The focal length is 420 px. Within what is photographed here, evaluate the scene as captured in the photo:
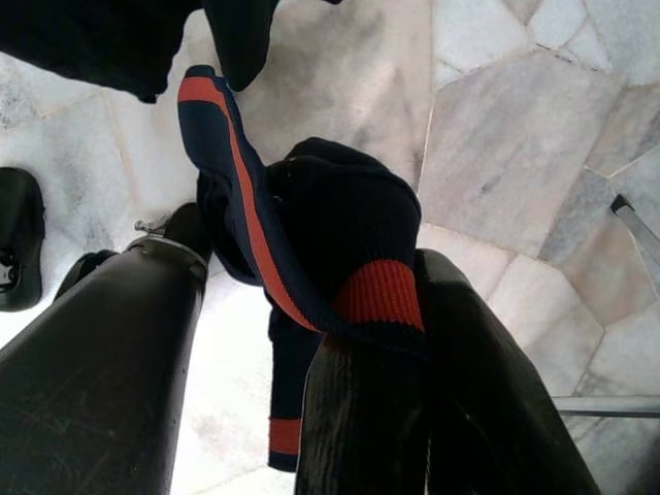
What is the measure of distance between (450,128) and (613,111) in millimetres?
296

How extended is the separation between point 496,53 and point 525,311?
43.3 centimetres

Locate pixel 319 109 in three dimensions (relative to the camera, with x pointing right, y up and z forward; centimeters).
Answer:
(-1.6, 19.6, 61.5)

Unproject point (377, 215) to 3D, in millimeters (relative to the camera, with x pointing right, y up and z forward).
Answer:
(9, 6, 81)

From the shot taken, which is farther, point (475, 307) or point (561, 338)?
point (561, 338)

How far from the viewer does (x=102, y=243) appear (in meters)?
0.59

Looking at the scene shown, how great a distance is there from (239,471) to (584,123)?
81.1 cm

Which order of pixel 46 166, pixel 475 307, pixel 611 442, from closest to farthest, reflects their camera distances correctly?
pixel 475 307 → pixel 46 166 → pixel 611 442

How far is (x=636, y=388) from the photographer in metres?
0.80

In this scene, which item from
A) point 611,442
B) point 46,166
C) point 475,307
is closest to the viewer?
point 475,307

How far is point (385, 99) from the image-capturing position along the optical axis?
24.76 inches

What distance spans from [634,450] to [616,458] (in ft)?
0.14

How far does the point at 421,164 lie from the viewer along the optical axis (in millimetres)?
654

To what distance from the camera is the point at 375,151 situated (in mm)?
638

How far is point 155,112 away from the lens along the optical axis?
1.891 feet

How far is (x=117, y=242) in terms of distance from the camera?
59.6cm

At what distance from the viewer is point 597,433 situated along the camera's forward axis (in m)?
0.81

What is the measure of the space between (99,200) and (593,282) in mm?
821

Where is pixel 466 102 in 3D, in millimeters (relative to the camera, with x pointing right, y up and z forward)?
(213, 220, 652)

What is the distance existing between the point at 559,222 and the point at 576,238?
48 mm

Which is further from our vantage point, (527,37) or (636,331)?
(636,331)

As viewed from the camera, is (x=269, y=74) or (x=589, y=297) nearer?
(x=269, y=74)

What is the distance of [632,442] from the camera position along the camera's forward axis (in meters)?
0.82
